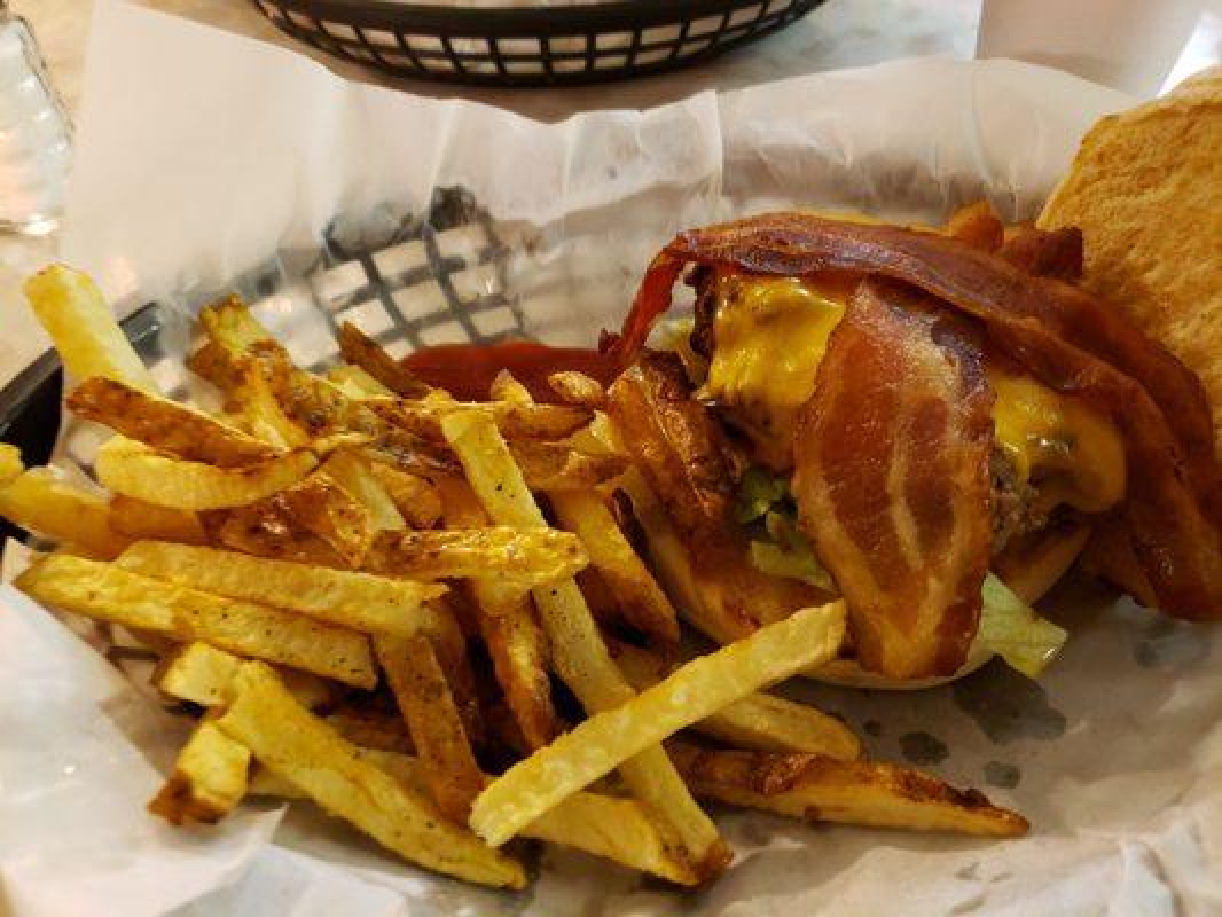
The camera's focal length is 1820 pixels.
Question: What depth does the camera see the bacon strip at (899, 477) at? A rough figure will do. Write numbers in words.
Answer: Three hundred ninety-four millimetres

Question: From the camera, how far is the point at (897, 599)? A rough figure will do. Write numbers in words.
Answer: Three hundred ninety-five millimetres

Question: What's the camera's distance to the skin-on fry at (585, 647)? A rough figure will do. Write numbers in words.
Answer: Three hundred ninety millimetres

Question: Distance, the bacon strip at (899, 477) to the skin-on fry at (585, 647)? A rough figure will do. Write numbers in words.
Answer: Seventy-seven millimetres

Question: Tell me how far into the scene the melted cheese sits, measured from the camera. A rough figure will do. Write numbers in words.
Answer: Four hundred eleven millimetres

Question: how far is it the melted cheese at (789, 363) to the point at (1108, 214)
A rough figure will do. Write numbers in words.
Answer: One hundred three millimetres

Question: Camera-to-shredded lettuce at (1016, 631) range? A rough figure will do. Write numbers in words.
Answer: Four hundred seven millimetres

